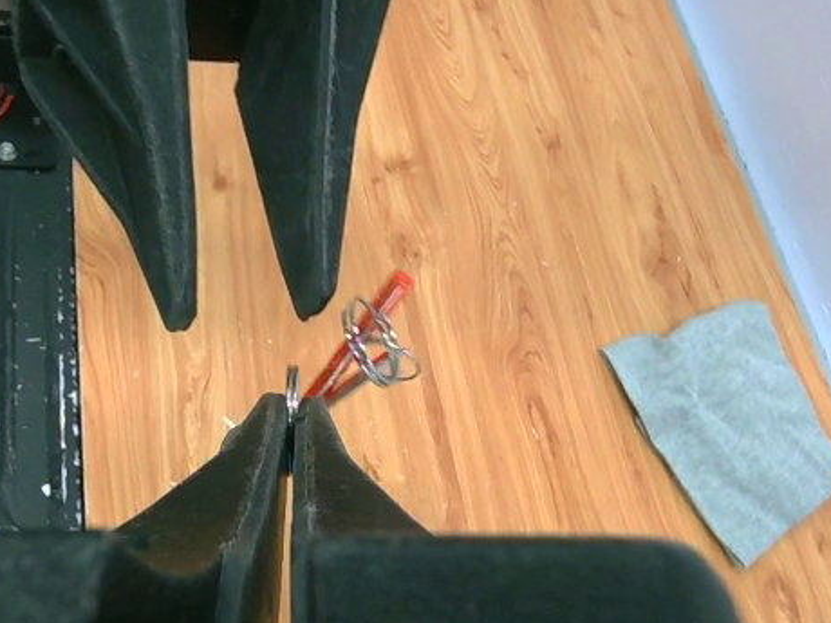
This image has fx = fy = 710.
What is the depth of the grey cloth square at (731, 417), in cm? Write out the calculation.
Real size ≈ 19.1 cm
Edge pixels: (681, 327), (792, 526)
Size in the image = √((792 − 681)² + (526 − 327)²) = 228 px
Depth = focal length × real size ÷ size in the image = 710 × 19.1 ÷ 228 = 59.5 cm
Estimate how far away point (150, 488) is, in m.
0.475
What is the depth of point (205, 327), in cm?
53.0
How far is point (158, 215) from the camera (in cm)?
13.6
